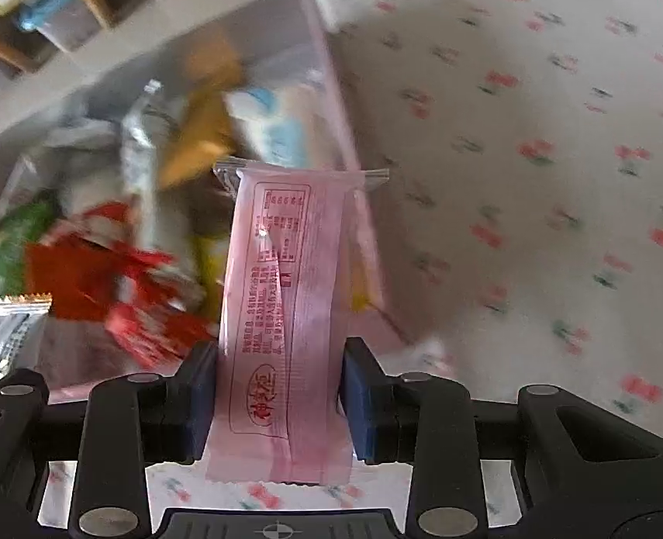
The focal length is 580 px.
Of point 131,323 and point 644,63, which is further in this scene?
point 644,63

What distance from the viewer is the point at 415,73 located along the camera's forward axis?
0.281 meters

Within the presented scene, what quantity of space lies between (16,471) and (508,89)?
25.4 centimetres

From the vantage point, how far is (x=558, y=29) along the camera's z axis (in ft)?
0.847

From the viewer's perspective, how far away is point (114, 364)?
250 mm

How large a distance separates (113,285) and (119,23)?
1.008 meters

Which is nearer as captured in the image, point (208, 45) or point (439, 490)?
point (439, 490)

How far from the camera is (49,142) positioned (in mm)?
296

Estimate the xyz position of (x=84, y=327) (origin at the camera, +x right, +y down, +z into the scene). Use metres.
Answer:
(-0.111, 0.028, 0.244)

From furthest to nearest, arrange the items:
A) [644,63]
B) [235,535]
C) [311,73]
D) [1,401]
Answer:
1. [311,73]
2. [644,63]
3. [1,401]
4. [235,535]

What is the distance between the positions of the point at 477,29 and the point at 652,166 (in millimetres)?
119

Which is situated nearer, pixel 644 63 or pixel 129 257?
pixel 129 257

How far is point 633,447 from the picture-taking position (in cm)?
7.2

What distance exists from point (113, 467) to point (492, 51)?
10.41 inches

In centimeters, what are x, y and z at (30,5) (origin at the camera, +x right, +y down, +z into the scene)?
(-60.1, -52.4, 96.1)

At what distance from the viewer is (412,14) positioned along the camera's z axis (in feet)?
0.979

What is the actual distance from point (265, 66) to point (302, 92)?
0.282 feet

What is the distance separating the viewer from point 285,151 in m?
0.231

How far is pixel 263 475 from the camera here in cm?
13.1

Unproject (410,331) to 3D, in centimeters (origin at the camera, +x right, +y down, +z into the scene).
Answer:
(3.2, 2.5, 22.9)

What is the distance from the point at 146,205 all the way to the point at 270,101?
76 mm

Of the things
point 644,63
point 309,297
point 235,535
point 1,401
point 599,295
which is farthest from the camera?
point 644,63

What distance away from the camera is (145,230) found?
0.833 ft
